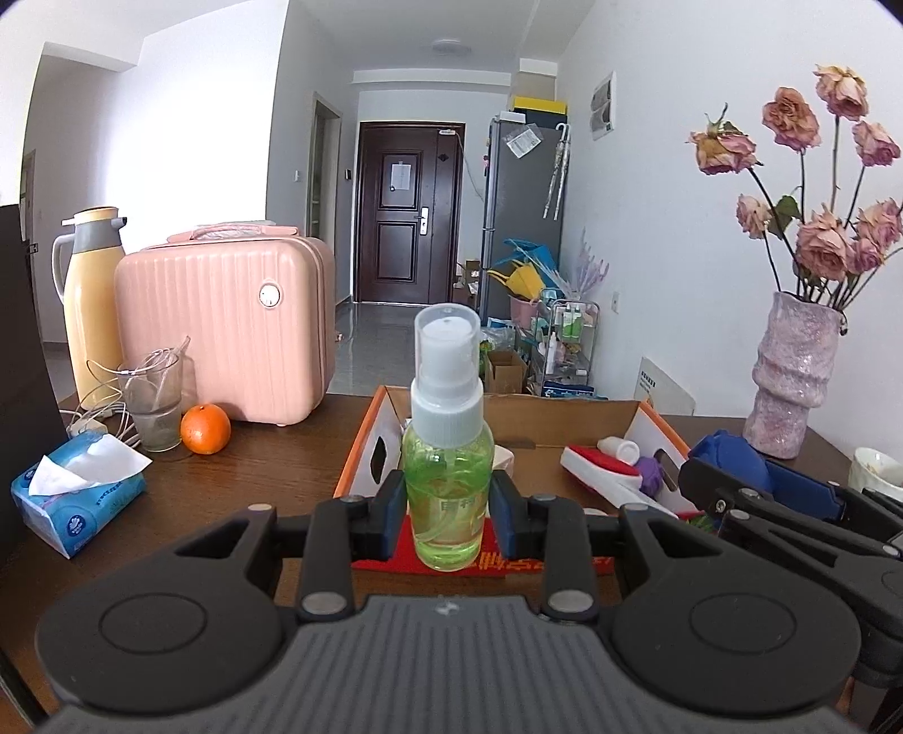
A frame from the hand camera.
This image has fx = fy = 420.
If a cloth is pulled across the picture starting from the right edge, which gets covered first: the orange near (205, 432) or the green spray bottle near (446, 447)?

The green spray bottle.

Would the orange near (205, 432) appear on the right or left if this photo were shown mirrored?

Right.

